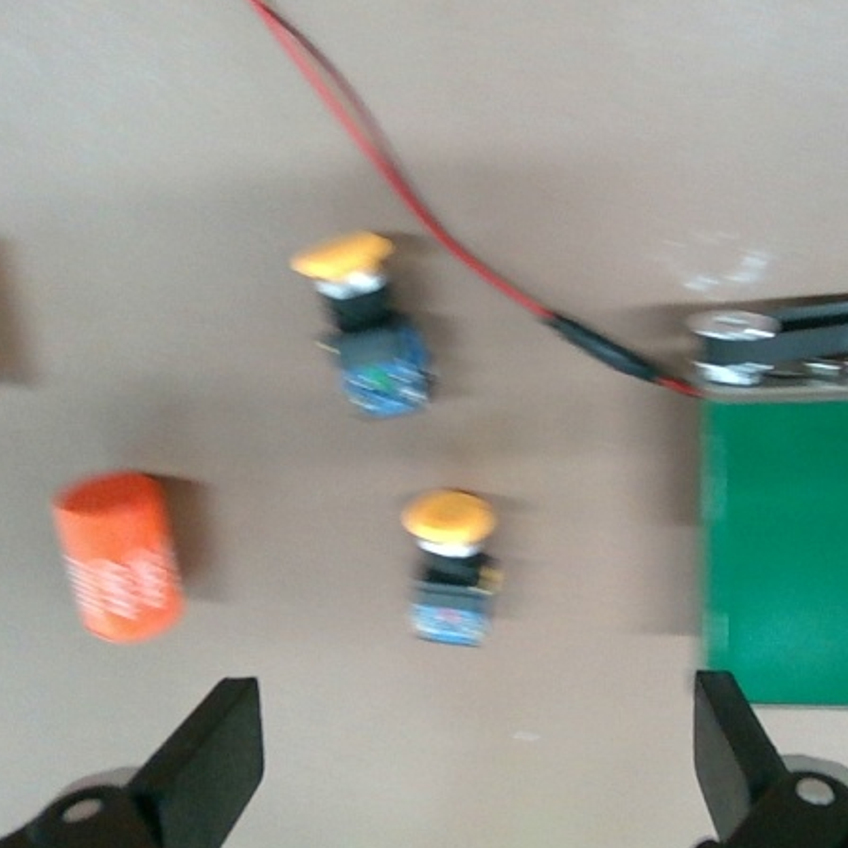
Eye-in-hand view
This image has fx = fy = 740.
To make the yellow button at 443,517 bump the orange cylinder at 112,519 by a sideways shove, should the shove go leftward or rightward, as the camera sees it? leftward
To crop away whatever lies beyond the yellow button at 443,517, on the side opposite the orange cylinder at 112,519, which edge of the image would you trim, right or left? right
